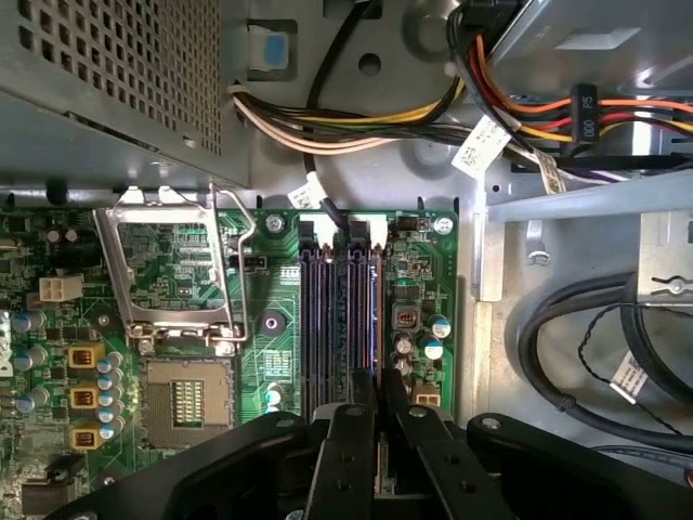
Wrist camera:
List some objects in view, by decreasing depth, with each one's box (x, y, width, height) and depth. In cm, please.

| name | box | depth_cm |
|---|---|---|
| black cable | [518, 278, 175, 176] | 19.6 |
| metal CPU socket | [143, 360, 91, 88] | 19.1 |
| green motherboard | [0, 209, 458, 311] | 19.0 |
| metal bracket | [94, 185, 162, 171] | 18.4 |
| black cable | [534, 272, 99, 42] | 18.4 |
| black cable | [247, 104, 222, 41] | 18.1 |
| black cable | [591, 445, 102, 25] | 18.0 |
| black cable | [235, 78, 225, 49] | 17.3 |
| metal bracket | [525, 220, 26, 46] | 17.2 |
| black cable | [620, 276, 73, 129] | 17.1 |
| black cable | [511, 106, 182, 17] | 16.0 |
| black cable | [601, 115, 92, 24] | 16.0 |
| metal bracket | [638, 211, 55, 95] | 14.2 |
| black cable | [446, 3, 88, 150] | 13.2 |
| perforated metal box | [0, 0, 248, 187] | 7.7 |

